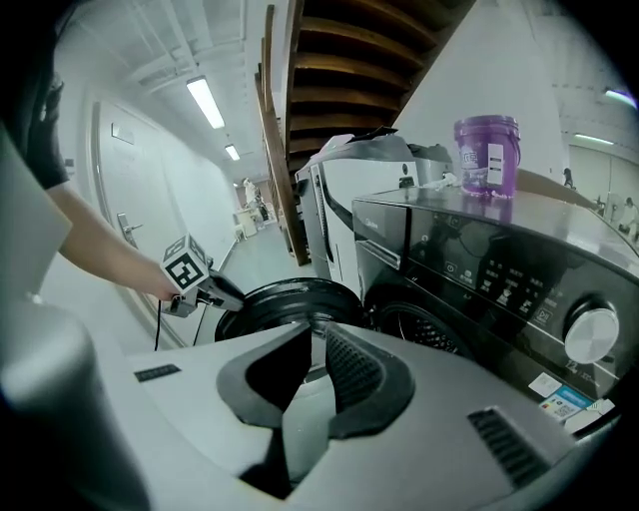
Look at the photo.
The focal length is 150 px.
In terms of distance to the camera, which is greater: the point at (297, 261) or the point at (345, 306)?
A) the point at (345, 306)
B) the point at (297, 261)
B
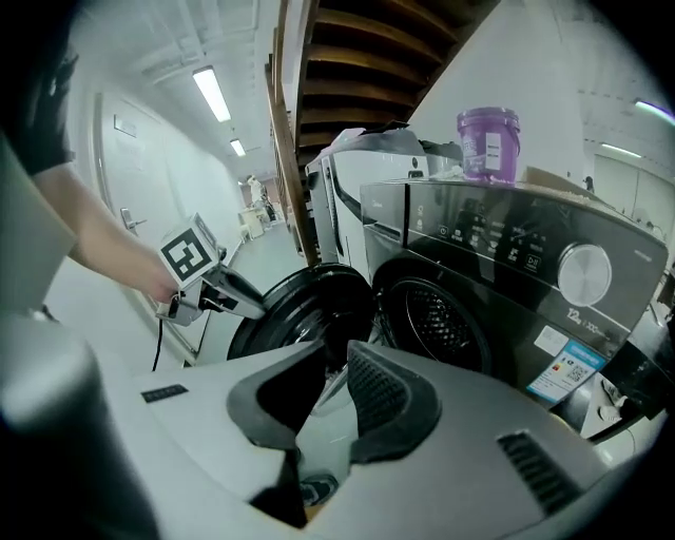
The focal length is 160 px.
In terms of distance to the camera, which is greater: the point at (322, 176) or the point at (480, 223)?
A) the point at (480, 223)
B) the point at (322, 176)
B
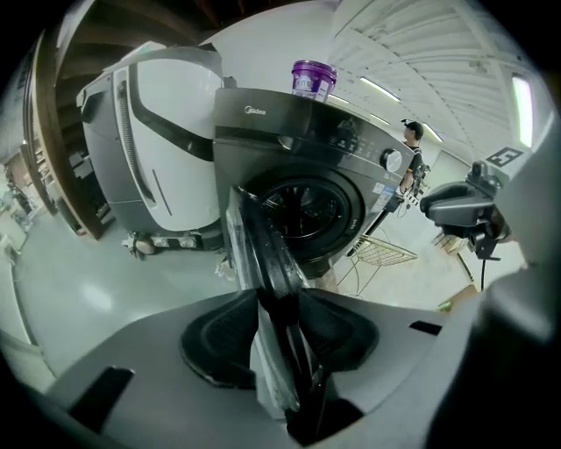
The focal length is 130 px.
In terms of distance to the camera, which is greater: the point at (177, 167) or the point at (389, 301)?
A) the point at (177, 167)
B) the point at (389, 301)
B
